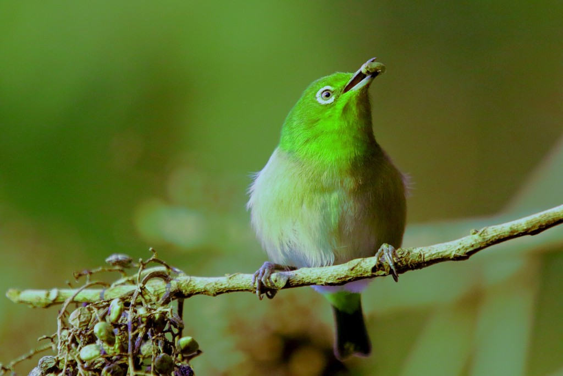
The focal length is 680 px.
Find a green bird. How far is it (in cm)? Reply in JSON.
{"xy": [330, 195], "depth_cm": 21.2}
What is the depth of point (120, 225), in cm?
29.1
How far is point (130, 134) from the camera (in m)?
0.302
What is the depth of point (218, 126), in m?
0.302
